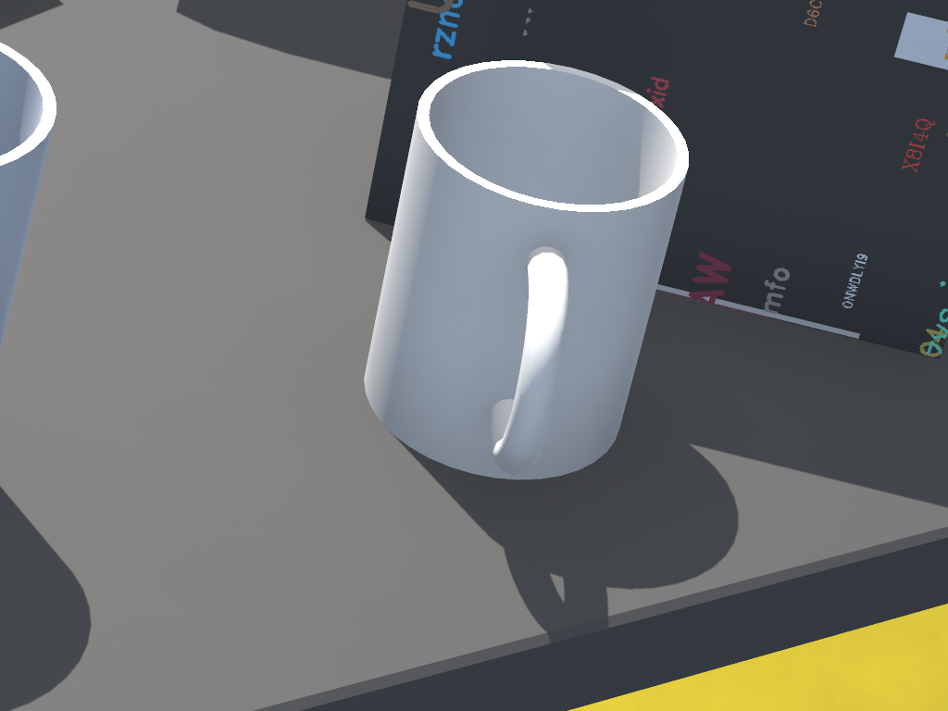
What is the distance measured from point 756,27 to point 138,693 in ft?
0.844

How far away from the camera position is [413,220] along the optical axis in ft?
2.508

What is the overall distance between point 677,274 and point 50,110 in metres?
0.237

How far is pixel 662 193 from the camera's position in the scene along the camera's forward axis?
2.468 ft

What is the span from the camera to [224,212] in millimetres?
863

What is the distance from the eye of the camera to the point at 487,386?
2.526 feet

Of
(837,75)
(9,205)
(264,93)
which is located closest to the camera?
(9,205)

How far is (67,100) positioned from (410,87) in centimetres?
11.4

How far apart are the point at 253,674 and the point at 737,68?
0.229m

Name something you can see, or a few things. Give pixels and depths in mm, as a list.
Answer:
- mug (522, 268): 748 mm

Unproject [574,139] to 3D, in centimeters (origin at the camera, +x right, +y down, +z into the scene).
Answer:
(2.7, -5.7, 80.3)

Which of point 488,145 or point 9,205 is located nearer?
point 9,205

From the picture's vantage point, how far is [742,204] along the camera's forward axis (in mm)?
850

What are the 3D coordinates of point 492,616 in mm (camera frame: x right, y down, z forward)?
(4, 64, 742)

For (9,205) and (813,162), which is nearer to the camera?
(9,205)

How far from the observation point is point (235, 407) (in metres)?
0.790

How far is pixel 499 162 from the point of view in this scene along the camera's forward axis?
80.8 centimetres

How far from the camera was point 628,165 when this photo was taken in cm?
79.7
